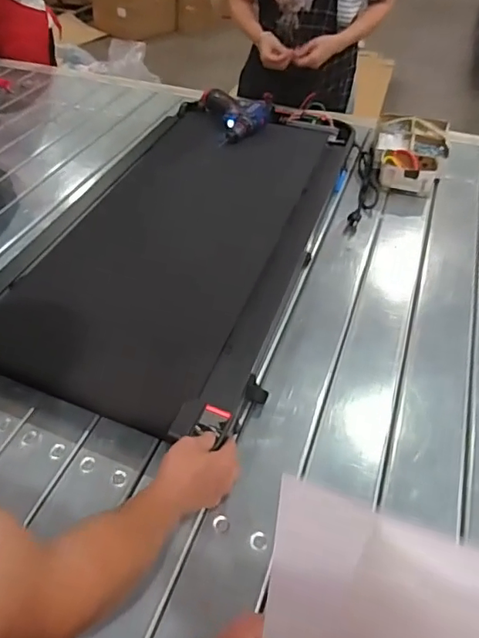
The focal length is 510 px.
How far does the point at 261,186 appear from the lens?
125.8cm

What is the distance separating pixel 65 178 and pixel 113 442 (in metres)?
0.87

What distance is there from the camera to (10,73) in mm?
1926

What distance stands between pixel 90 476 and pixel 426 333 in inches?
24.82

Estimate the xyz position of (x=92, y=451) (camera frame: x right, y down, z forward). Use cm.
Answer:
(-21.6, 19.2, 72.8)

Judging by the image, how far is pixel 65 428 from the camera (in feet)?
2.46

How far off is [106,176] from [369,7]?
970 millimetres

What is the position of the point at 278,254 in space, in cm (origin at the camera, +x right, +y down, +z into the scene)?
(6.6, -11.8, 93.2)

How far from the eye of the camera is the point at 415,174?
1278mm

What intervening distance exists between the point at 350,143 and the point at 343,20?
0.41 m

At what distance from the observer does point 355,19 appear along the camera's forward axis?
1495 mm

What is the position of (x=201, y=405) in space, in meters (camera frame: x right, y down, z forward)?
(-0.056, 0.121, 0.721)

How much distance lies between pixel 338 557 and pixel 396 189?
120.9 cm

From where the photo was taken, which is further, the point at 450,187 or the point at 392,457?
the point at 450,187

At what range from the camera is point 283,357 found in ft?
2.89

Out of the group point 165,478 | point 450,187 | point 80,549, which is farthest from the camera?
point 450,187

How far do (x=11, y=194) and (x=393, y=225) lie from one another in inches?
37.92

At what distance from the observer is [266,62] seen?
142.7cm

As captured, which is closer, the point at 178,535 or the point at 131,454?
the point at 178,535

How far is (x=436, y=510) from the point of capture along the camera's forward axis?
72.4 centimetres

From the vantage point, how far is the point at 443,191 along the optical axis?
1.39 meters

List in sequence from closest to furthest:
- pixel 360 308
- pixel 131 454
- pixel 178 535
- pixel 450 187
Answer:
1. pixel 178 535
2. pixel 131 454
3. pixel 360 308
4. pixel 450 187

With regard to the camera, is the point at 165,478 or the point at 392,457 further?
the point at 392,457
